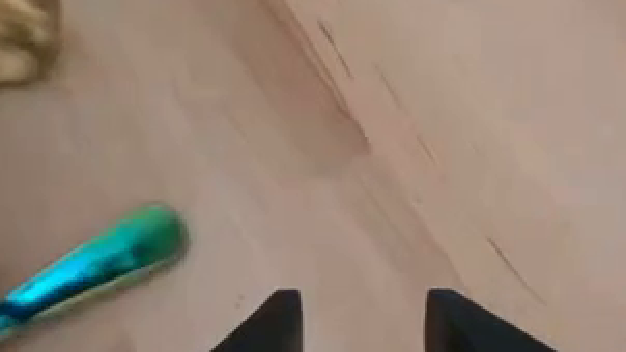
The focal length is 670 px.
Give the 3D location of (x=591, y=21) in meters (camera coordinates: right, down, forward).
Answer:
(0.095, -0.052, 0.230)

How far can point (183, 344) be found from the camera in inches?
7.52

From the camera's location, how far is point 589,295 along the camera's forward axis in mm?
192

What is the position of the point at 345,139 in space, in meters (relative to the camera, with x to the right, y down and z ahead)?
(0.010, -0.011, 0.216)

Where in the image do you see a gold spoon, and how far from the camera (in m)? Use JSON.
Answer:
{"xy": [17, 13], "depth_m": 0.222}

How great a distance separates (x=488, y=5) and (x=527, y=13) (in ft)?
0.045

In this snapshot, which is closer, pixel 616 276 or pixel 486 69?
pixel 616 276

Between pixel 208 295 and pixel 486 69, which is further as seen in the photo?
pixel 486 69

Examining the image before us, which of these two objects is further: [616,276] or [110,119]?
[110,119]

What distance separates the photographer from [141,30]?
0.776 feet

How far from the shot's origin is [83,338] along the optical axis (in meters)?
0.193

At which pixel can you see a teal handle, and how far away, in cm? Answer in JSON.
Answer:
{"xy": [77, 270], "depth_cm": 19.1}

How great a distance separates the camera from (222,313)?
0.194 meters

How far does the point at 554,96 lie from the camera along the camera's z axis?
21.9 cm

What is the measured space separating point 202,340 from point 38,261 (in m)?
0.057

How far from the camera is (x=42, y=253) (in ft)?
0.670

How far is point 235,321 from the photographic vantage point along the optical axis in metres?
0.193

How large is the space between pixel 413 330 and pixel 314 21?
0.111 metres

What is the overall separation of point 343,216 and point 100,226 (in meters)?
0.075
